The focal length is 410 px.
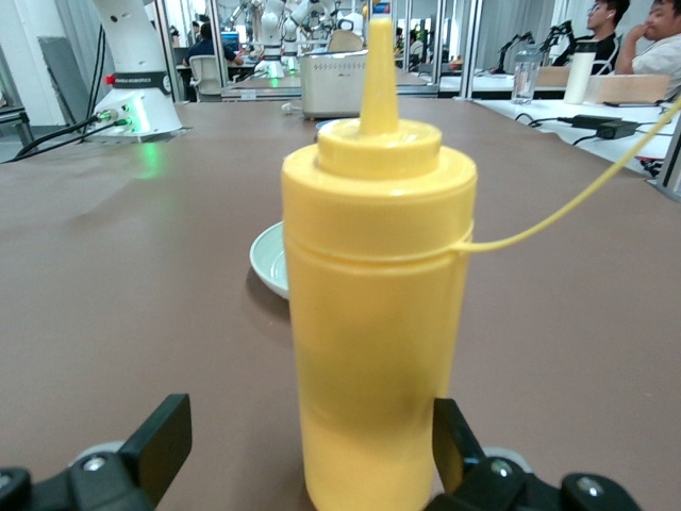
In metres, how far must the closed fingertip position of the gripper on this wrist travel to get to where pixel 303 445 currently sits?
0.029

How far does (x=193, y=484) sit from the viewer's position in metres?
0.208

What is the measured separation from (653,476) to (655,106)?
156.8 centimetres

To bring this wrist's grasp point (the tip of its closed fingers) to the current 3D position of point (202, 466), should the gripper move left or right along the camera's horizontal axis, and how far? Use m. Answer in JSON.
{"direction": "left", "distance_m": 0.064}

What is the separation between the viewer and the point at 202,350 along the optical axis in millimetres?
301

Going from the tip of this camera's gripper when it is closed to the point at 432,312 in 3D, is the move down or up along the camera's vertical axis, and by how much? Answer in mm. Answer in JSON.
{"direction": "up", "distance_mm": 43}

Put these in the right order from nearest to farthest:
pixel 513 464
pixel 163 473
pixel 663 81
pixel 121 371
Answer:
1. pixel 513 464
2. pixel 163 473
3. pixel 121 371
4. pixel 663 81

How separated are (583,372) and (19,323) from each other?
0.433 metres

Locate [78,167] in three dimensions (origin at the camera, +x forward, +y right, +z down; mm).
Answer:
(783, -508, -172)

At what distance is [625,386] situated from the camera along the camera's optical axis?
0.856 ft

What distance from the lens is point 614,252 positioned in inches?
16.90

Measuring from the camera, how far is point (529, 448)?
222mm

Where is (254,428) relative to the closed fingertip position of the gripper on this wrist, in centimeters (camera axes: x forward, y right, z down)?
(7.4, -4.0, 4.0)

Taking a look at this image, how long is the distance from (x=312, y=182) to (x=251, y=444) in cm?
17.6

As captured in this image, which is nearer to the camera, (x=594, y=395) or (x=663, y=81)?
(x=594, y=395)

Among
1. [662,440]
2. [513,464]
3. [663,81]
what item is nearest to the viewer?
[513,464]

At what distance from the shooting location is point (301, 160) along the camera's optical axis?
126 millimetres

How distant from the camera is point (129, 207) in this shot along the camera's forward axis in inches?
22.63

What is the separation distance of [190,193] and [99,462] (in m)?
0.563

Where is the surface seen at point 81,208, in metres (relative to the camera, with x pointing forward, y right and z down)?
(0.578, -0.370, -0.070)

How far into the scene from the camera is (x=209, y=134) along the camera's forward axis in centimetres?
104.4

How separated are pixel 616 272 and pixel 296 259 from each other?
387 mm

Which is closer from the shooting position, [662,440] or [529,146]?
[662,440]

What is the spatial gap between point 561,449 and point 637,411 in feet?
0.206

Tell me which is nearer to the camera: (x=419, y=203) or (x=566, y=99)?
(x=419, y=203)

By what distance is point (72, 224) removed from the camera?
1.724 feet

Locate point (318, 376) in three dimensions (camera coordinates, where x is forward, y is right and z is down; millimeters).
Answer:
(143, -8, 41)
